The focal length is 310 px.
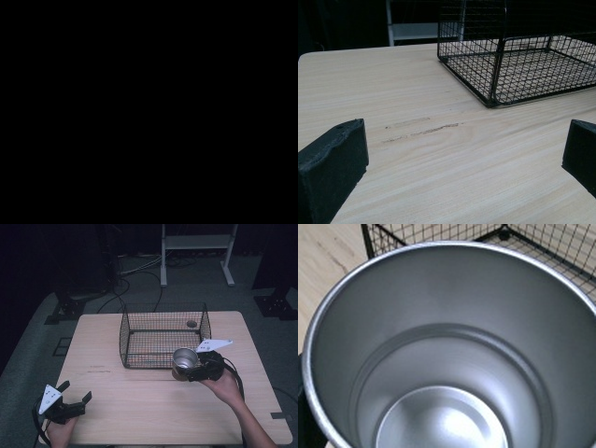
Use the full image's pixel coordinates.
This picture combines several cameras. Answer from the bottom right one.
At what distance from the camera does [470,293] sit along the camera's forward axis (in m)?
0.098

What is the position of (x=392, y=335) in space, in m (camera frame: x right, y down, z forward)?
(-0.018, 0.000, 0.100)

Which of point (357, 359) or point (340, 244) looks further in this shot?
point (340, 244)

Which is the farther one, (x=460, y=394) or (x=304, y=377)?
(x=460, y=394)

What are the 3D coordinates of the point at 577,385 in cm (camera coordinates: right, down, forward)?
(3.4, 1.3, 8.2)

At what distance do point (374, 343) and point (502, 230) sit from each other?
1.217ft

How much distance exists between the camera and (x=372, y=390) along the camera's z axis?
0.103 m

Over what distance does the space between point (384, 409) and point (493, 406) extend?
4.2 cm

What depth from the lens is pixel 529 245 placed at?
0.407m

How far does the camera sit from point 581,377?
0.266 feet

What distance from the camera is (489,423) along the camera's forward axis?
4.62 inches

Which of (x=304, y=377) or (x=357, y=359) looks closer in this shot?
(x=304, y=377)

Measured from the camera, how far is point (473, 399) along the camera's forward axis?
0.402ft

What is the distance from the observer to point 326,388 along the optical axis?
6.9 cm

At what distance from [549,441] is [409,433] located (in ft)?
0.161

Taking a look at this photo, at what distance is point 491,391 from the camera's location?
11.7 centimetres

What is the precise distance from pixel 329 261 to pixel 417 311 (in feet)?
1.112
